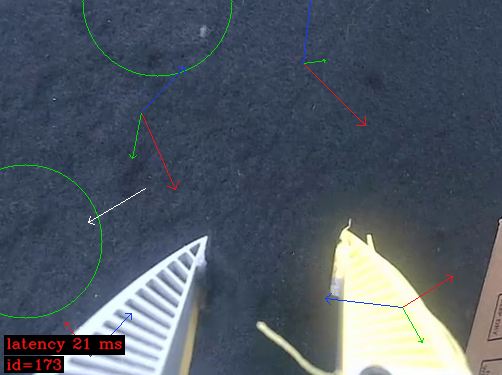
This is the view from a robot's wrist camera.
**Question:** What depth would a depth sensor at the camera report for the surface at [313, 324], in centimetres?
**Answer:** 19.3 cm

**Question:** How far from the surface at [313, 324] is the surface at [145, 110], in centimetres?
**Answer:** 13.1 cm

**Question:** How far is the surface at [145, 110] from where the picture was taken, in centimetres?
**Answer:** 22.1 cm

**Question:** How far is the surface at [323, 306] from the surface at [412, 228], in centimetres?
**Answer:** 6.3 cm

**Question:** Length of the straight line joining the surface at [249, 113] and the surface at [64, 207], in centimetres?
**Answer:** 10.0 cm

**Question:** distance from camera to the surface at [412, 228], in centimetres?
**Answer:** 21.8 cm

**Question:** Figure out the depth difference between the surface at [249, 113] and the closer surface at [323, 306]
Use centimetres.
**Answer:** 3.3 cm

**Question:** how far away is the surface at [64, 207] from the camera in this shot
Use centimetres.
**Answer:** 19.8 cm

